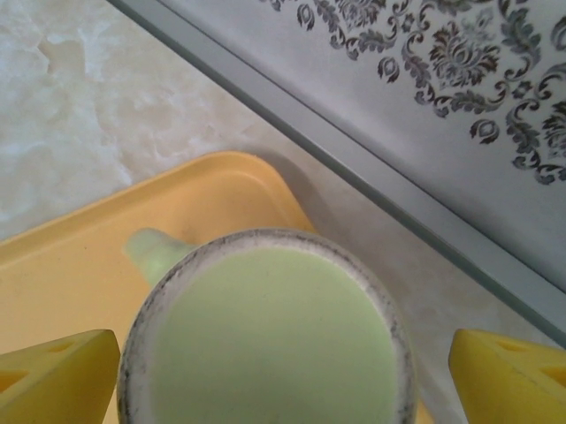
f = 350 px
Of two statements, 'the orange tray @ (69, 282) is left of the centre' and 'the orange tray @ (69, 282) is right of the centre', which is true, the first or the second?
the first
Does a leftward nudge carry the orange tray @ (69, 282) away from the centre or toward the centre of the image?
away from the centre
